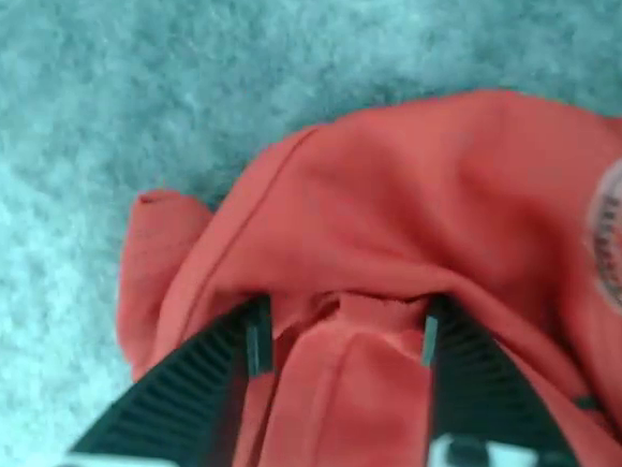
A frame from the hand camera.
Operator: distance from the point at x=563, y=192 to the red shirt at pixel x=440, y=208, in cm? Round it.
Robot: Approximately 3cm.
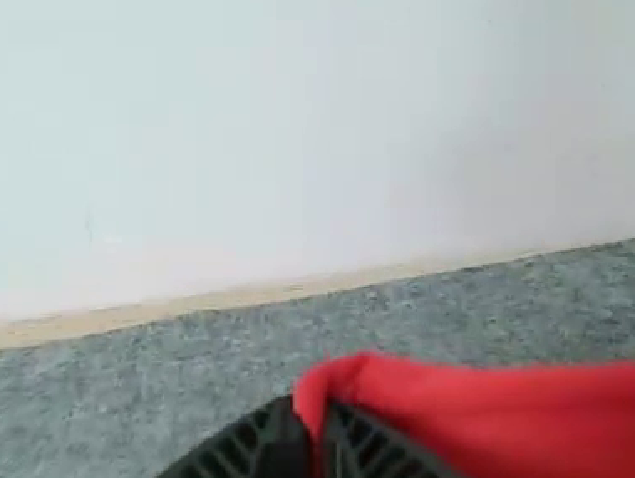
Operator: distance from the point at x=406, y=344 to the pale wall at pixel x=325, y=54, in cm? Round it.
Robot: Approximately 13cm.
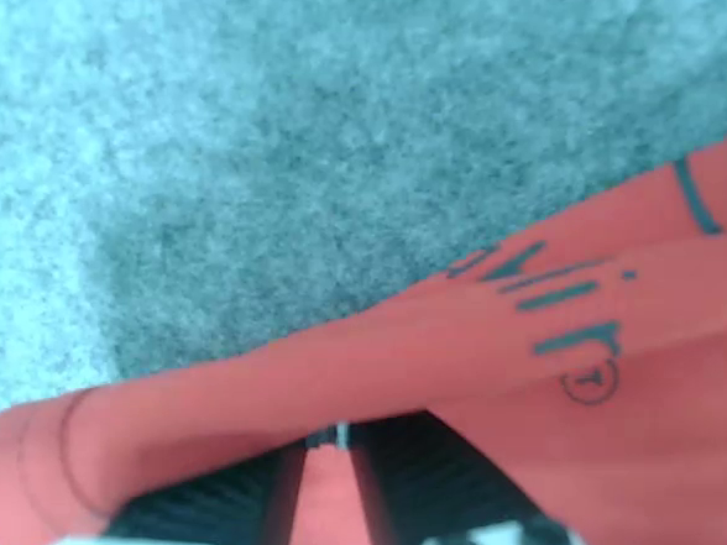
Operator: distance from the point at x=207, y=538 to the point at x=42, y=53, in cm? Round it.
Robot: Approximately 9cm.
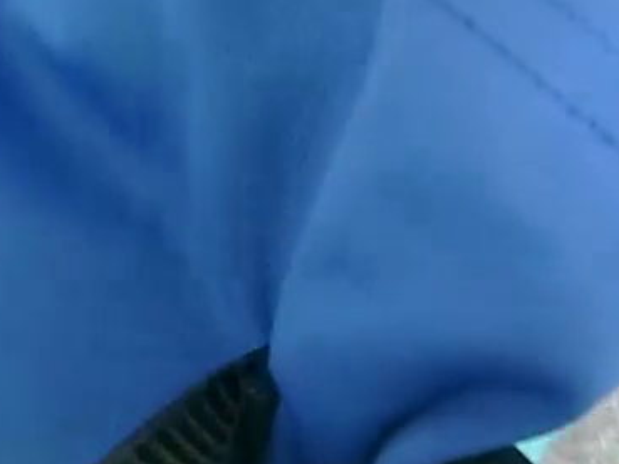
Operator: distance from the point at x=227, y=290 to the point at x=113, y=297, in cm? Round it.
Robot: Approximately 2cm.
